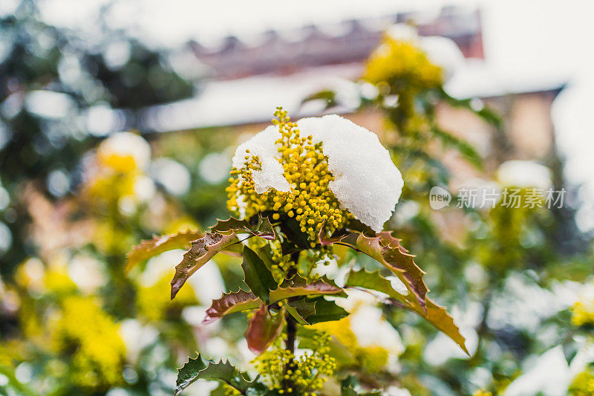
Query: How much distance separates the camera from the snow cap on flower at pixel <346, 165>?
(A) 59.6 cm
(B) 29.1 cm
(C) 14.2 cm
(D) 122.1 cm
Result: (B) 29.1 cm
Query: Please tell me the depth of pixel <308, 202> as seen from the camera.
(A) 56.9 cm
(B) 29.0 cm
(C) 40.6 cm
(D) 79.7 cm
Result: (B) 29.0 cm
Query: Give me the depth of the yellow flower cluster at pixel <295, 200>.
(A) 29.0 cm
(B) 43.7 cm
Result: (A) 29.0 cm
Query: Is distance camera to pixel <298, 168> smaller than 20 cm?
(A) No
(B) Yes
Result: (A) No
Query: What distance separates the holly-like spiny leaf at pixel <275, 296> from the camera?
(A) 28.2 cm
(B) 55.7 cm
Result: (A) 28.2 cm
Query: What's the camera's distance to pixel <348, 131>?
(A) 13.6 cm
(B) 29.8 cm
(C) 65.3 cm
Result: (B) 29.8 cm
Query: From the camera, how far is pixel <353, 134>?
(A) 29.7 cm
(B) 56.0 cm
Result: (A) 29.7 cm
